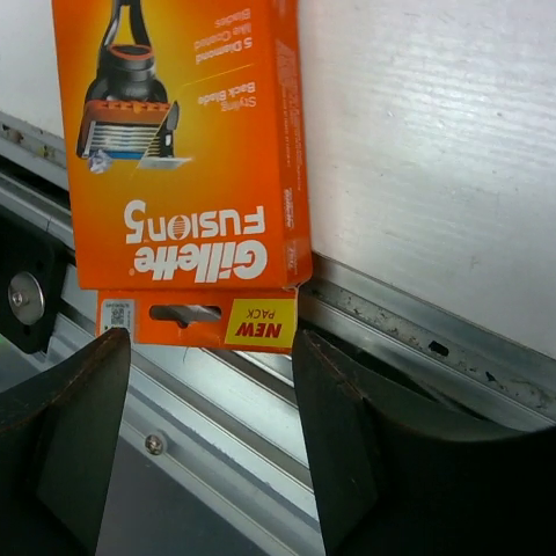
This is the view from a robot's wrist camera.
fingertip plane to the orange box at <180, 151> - 6.1 cm
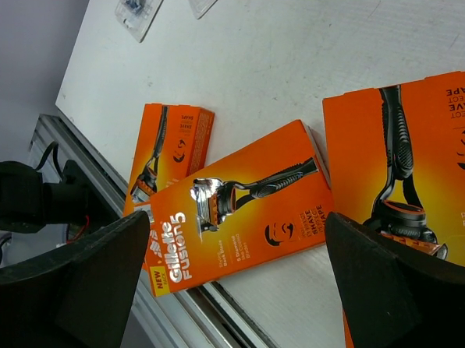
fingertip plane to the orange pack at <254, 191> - 7.7 cm
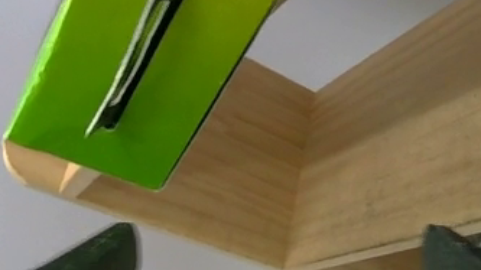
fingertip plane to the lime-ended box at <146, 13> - 5.5 cm
